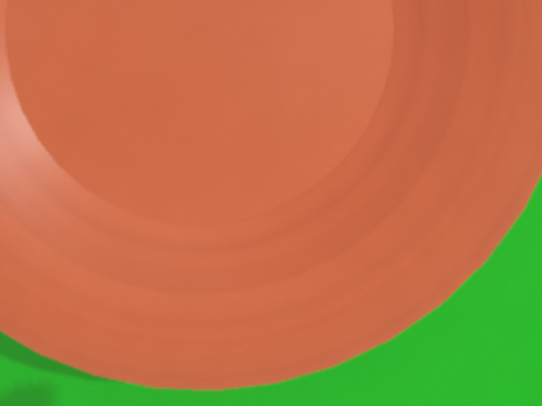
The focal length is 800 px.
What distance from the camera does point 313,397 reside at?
0.771ft

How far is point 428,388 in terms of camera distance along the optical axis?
0.784 ft

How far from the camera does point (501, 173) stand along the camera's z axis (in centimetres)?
20.5

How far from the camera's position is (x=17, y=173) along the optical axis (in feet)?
0.652

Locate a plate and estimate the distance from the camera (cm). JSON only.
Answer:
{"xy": [204, 17], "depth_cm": 19.9}

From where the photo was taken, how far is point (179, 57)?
0.201 metres

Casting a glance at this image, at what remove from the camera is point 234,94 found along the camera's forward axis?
0.205m

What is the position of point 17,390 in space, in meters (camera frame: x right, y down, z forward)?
(-0.071, 0.053, 0.223)

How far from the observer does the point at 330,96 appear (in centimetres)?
20.9

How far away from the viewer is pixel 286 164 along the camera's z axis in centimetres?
21.2
